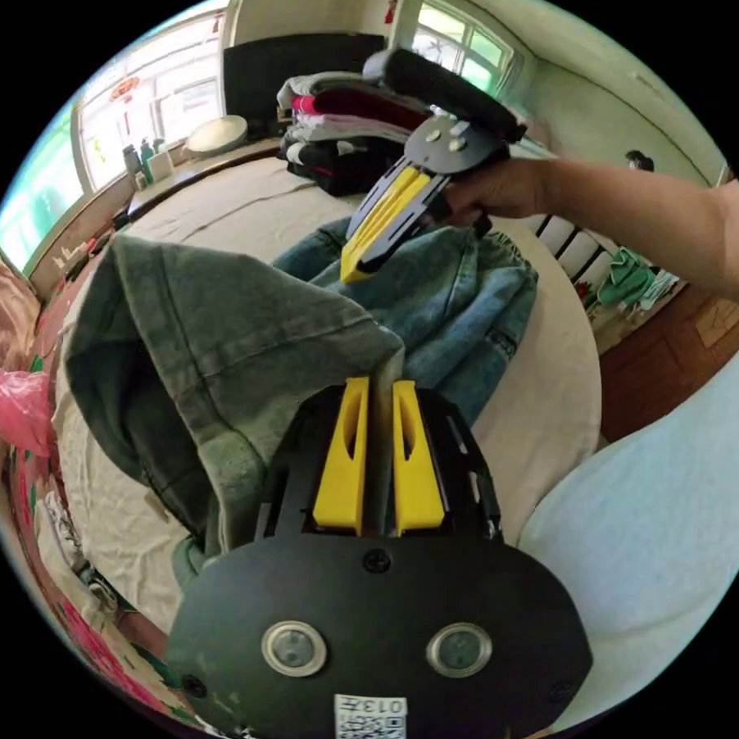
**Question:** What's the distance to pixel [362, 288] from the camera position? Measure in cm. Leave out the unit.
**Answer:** 28

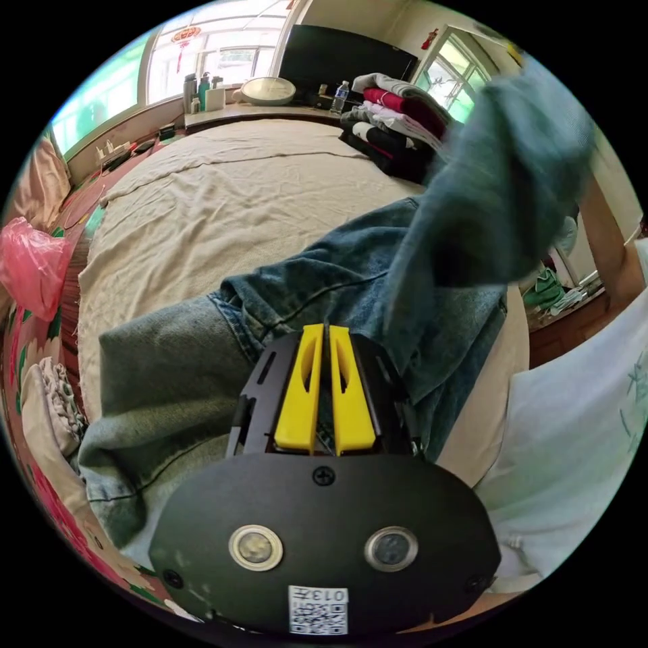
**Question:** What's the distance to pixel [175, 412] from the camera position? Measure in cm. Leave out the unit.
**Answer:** 13

